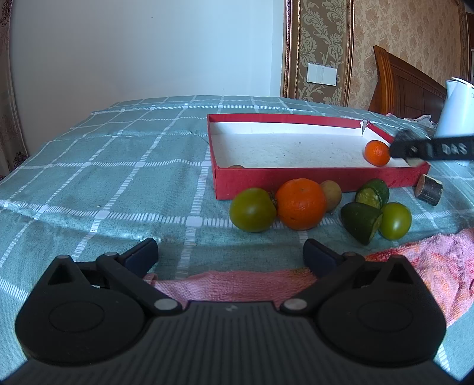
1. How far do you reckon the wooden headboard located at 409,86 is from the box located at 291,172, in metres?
1.485 meters
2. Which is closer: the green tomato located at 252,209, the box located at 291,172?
the green tomato
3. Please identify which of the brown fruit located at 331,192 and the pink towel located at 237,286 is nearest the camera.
the pink towel
